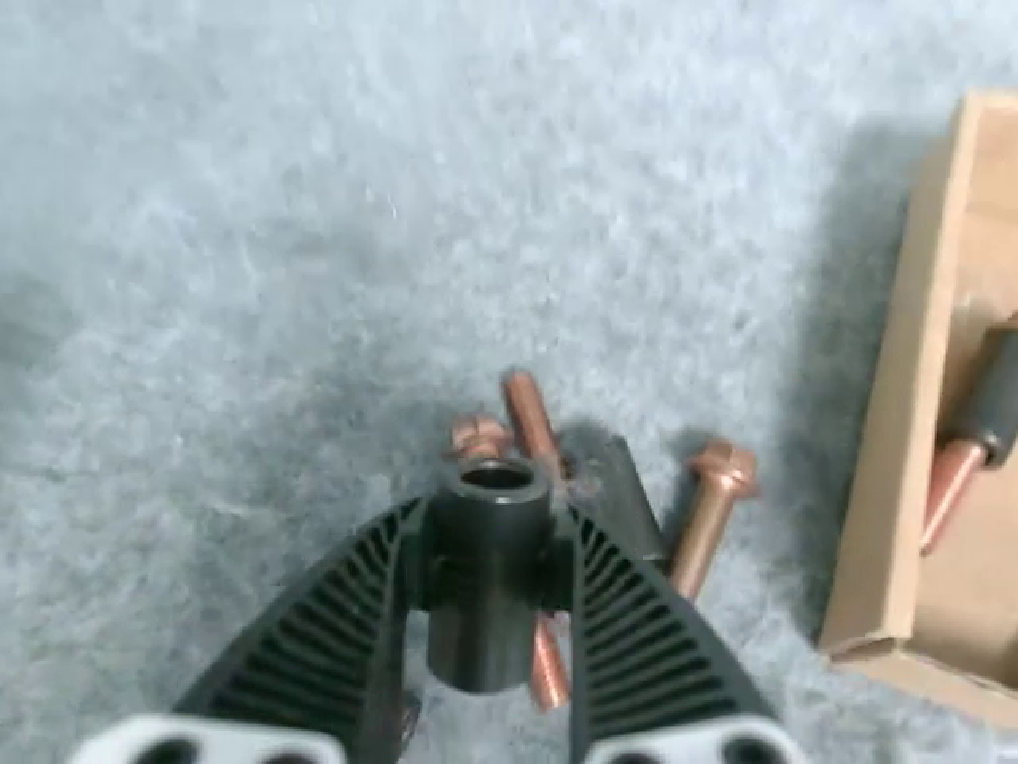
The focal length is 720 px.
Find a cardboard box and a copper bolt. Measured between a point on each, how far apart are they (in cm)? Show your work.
Cardboard box: pixel (928, 624), depth ≈ 17.2 cm
Copper bolt: pixel (726, 468), depth ≈ 17.9 cm
Difference across the image ≈ 5.9 cm
Depth difference = 17.9 − 17.2 = 0.7 cm
Straight-line distance = √(difference across the image² + depth difference²) = √(5.9² + 0.7²) = 5.9 cm
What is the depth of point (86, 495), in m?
0.199
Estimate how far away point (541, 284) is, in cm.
21.9
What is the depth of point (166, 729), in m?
0.070
